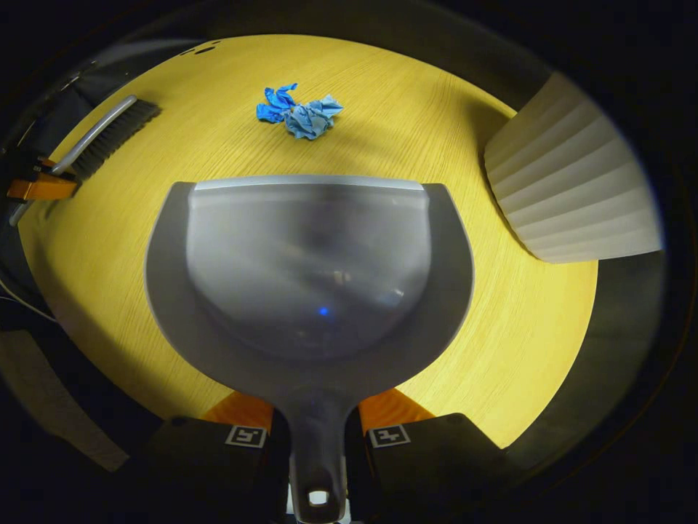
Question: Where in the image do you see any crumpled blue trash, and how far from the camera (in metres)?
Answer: 301,113, 0.153 meters

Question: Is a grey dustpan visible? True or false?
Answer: true

